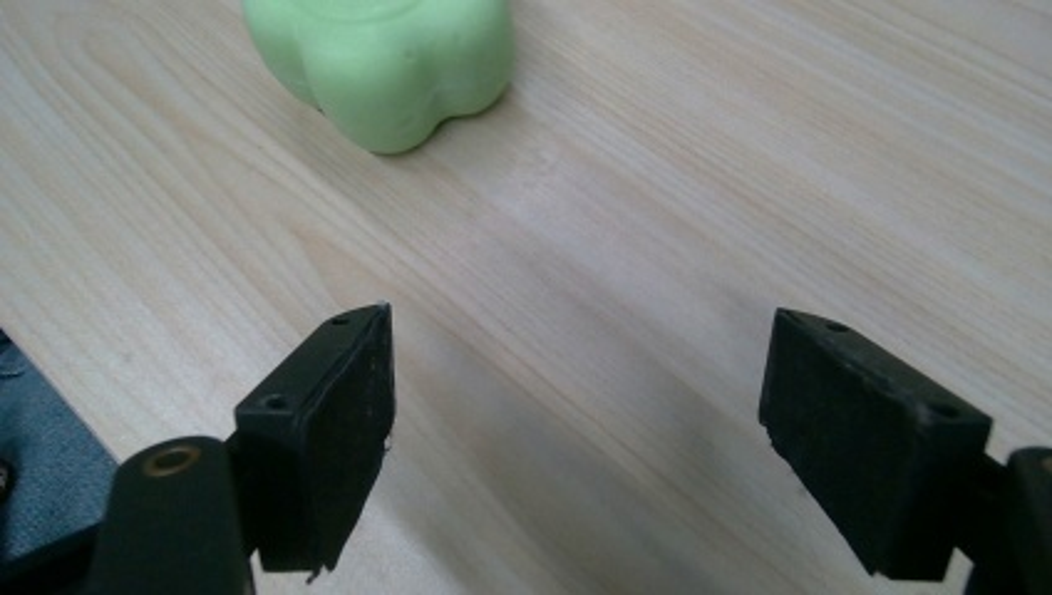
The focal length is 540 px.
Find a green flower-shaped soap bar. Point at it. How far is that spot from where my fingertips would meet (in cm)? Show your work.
Where the fingertips would meet: at (567, 328), depth ≈ 11.2 cm
Green flower-shaped soap bar: at (395, 65), depth ≈ 12.0 cm
Forward = object depth - fingertip depth = 12.0 - 11.2 = 0.8 cm
Right of the fingertips ≈ -3.8 cm
Down from the fingertips ≈ -5.8 cm
Straight-line distance = sqrt(forward^2 + right^2 + down^2) = sqrt(0.8^2 + (-3.8)^2 + (-5.8)^2) = 7.0 cm
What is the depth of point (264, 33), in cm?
12.8
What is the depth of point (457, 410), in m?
0.127
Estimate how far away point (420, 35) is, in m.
0.120
